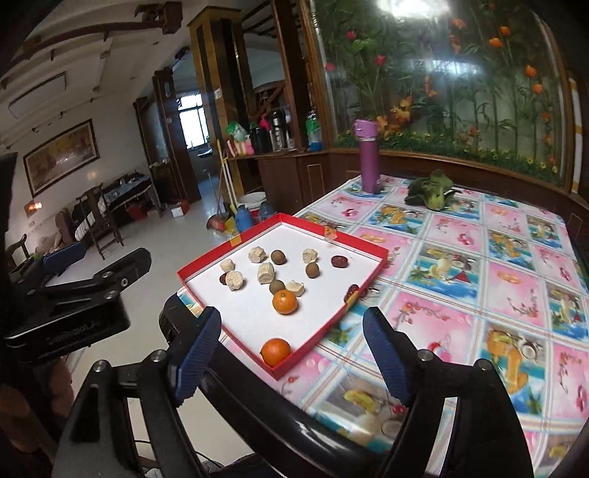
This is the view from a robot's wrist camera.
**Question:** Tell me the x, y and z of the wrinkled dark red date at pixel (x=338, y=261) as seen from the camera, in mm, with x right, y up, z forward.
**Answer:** (74, -19, 358)

